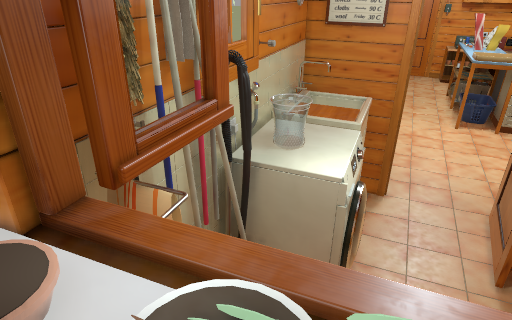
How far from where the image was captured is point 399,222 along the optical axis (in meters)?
2.66

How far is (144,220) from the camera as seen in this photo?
552mm

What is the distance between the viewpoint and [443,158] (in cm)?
366.8

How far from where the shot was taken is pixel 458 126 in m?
4.42

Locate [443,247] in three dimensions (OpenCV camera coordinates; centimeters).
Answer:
(127.3, 59.4, 240.4)

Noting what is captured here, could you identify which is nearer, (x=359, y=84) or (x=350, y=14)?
(x=350, y=14)

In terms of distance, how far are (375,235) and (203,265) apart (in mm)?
2279

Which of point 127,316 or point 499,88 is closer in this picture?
point 127,316

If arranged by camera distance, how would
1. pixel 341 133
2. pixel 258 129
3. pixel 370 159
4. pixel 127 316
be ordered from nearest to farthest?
pixel 127 316
pixel 341 133
pixel 258 129
pixel 370 159

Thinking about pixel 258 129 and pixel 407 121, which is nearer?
pixel 258 129

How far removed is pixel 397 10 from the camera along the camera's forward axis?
2.41 m

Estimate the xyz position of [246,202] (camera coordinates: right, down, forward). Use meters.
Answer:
(-0.044, 0.198, 1.646)

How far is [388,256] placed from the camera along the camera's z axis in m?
2.32

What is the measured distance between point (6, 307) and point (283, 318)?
279 mm

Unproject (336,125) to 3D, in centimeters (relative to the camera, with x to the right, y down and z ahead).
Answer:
(47.9, -20.5, 210.8)

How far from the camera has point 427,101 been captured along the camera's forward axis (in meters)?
5.52

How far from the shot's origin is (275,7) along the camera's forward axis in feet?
6.65

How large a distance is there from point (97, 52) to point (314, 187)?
3.779 feet

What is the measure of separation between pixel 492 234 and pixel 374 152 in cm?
98.4

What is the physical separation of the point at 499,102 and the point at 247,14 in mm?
4247

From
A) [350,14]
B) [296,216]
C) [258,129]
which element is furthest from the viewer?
[350,14]

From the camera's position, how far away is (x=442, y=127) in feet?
14.73

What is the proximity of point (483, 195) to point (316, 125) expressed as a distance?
192.2cm
